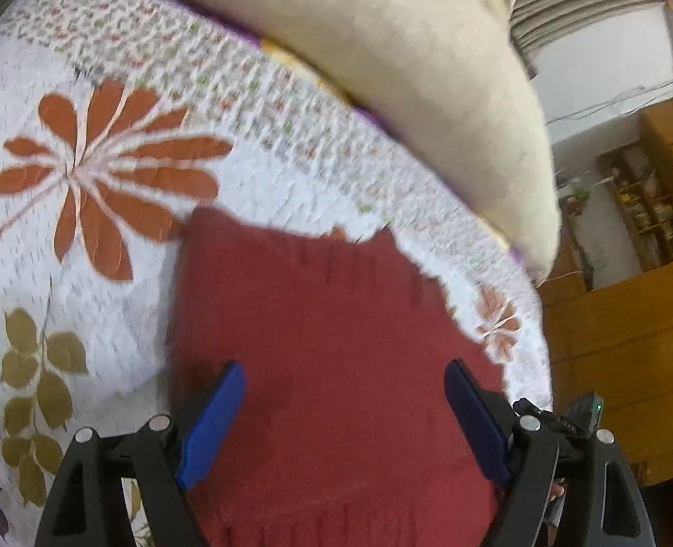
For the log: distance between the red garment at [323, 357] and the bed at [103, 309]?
around 14.9 centimetres

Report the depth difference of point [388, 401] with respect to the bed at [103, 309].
around 11.5 centimetres

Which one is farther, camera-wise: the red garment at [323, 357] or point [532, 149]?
point [532, 149]

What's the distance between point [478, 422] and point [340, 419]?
around 13.2 centimetres

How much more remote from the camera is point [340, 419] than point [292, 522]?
around 6.1 centimetres

